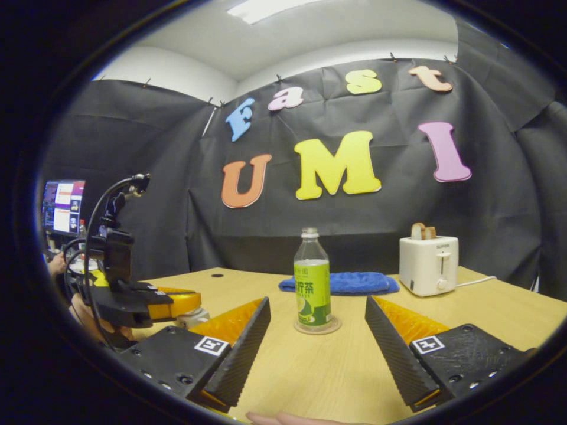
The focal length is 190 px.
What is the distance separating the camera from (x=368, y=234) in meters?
0.646

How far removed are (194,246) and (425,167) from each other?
54.76 inches

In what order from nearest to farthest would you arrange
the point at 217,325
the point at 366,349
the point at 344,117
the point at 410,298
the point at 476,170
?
the point at 217,325
the point at 366,349
the point at 410,298
the point at 476,170
the point at 344,117

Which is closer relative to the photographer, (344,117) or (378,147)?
(378,147)

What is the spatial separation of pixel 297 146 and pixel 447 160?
0.699 meters

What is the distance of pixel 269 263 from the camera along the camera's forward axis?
87.0 centimetres

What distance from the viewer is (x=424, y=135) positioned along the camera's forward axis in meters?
0.558

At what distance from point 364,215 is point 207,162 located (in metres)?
1.177

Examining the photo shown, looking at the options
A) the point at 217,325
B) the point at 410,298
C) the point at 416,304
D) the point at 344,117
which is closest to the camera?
the point at 217,325

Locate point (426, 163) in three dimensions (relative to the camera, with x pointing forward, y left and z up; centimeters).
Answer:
(55.0, -53.1, 22.1)

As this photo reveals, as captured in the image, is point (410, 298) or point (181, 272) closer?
point (410, 298)

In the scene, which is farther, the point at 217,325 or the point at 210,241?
the point at 210,241

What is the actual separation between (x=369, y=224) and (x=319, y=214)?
0.211 m

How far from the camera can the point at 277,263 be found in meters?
0.842

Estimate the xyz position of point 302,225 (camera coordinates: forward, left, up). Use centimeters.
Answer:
(80.4, -7.9, -6.1)

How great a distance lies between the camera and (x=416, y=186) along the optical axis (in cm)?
56.7

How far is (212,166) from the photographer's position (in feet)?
4.122

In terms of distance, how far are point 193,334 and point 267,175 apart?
939mm

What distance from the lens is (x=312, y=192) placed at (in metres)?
0.816

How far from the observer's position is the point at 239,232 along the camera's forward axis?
3.258 feet

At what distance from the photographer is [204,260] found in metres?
1.149

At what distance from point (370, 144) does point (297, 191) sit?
403 mm

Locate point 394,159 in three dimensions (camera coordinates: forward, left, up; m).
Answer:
(0.635, -0.434, 0.250)
